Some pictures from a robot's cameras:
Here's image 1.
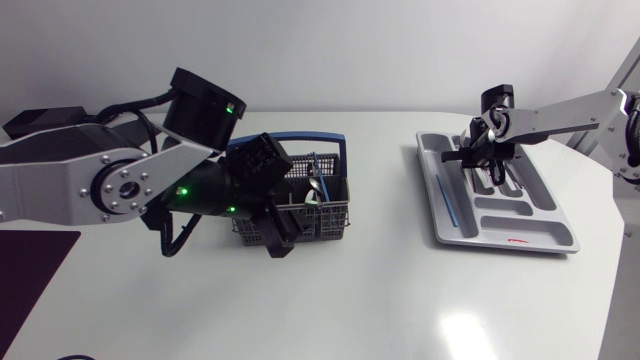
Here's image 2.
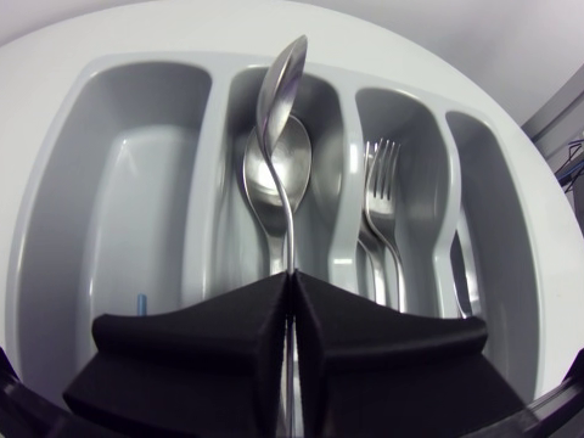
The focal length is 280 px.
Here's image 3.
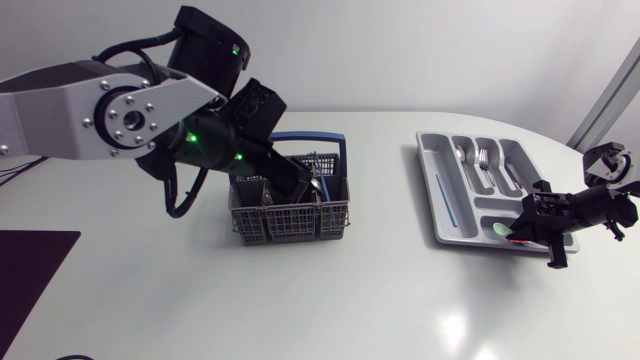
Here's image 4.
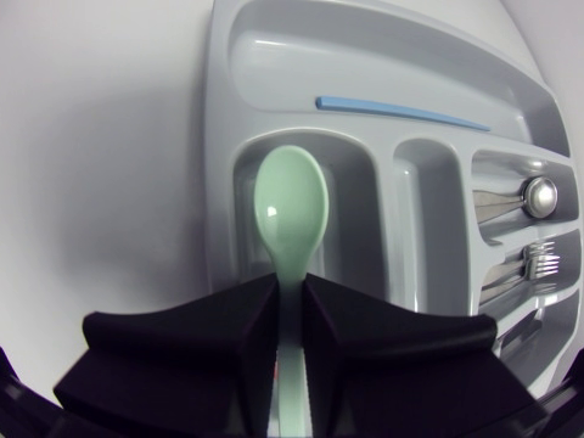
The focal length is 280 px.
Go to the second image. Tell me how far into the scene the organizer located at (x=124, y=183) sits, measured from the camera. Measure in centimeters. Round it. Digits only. 15
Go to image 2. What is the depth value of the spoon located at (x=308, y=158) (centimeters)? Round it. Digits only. 16
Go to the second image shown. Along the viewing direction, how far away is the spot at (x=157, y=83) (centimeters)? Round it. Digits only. 13
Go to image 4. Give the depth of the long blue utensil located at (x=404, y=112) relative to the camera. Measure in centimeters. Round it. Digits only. 16
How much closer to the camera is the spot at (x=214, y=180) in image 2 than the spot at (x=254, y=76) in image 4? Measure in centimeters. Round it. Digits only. 3
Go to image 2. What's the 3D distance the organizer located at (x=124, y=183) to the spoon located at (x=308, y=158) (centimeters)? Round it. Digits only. 11
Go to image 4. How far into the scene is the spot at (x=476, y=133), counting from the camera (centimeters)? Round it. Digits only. 12
